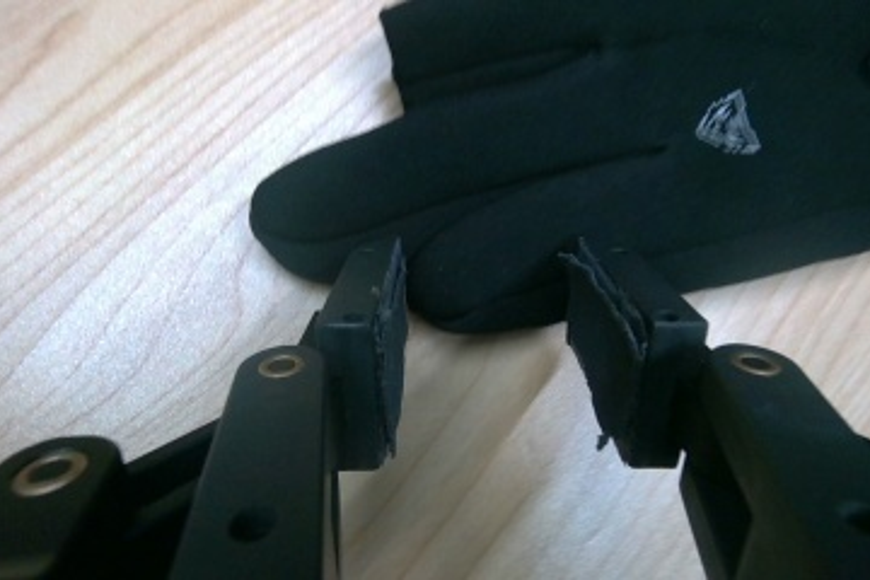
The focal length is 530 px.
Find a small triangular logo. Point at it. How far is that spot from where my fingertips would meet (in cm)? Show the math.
Where the fingertips would meet: at (477, 267), depth ≈ 10.8 cm
Small triangular logo: at (726, 124), depth ≈ 11.6 cm
Forward = object depth − fingertip depth = 11.6 − 10.8 = 0.8 cm
Right of the fingertips ≈ 5.6 cm
Down from the fingertips ≈ -3.2 cm
Total distance = √(forward² + right² + down²) = √(0.8² + 5.6² + (-3.2)²) = 6.5 cm
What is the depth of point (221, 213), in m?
0.112
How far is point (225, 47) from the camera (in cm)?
12.2
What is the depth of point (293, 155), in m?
0.118
